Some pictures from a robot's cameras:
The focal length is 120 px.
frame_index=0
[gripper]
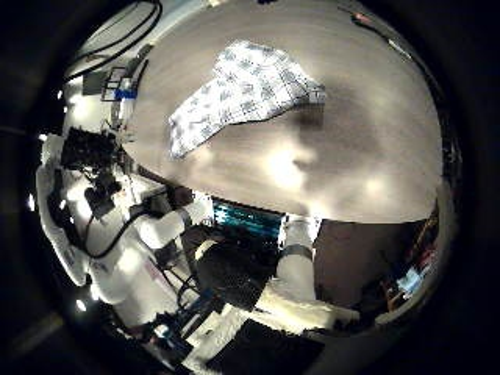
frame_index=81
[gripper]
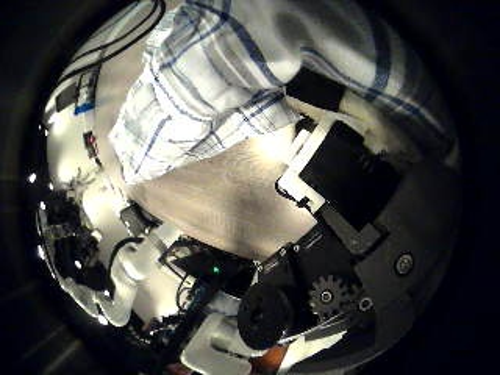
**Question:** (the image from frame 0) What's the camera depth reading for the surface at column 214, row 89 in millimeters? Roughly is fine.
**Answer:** 299 millimeters

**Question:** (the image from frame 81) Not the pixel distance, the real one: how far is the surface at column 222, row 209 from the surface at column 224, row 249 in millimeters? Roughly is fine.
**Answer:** 146 millimeters

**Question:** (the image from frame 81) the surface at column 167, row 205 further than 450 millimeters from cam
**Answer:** No

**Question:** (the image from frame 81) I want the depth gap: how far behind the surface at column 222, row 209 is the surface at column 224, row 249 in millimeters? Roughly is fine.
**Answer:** 77 millimeters

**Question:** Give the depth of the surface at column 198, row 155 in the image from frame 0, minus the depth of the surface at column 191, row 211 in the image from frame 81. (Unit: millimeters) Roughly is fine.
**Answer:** 164 millimeters

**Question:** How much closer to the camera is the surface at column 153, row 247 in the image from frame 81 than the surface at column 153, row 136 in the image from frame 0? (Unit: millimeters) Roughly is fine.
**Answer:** 183 millimeters

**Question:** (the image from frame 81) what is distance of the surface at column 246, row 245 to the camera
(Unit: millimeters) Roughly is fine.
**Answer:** 236 millimeters

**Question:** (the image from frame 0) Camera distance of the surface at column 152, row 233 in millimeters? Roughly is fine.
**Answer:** 306 millimeters

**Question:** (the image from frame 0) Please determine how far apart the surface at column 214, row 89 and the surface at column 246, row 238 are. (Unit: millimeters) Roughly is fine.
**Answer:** 586 millimeters

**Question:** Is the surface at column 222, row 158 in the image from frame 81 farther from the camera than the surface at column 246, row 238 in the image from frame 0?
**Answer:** No

